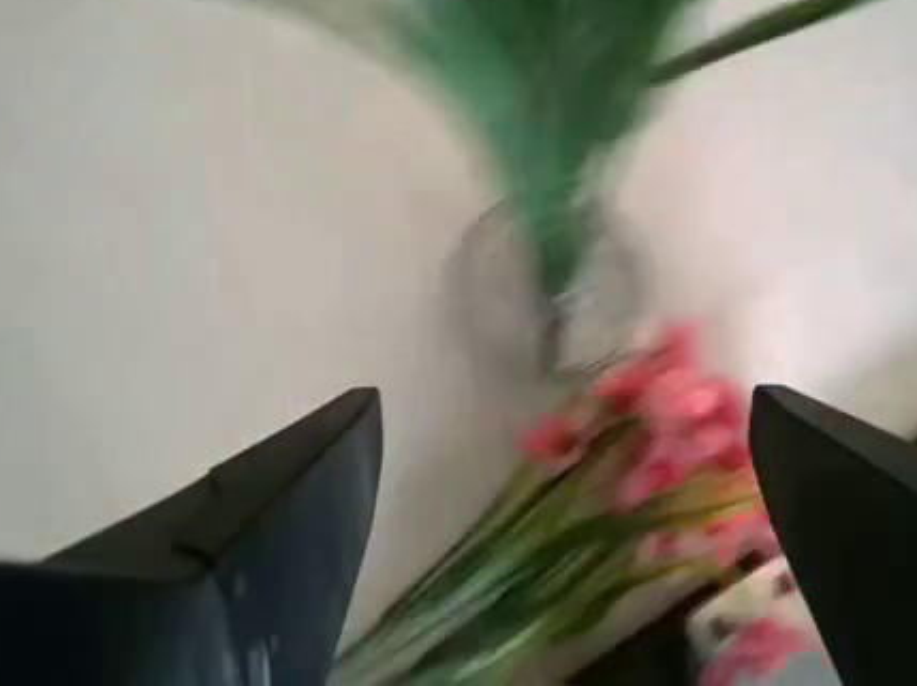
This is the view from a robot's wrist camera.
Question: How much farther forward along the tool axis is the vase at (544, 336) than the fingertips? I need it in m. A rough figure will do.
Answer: 0.18 metres

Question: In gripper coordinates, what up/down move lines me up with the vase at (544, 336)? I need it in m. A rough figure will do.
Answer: down 0.06 metres

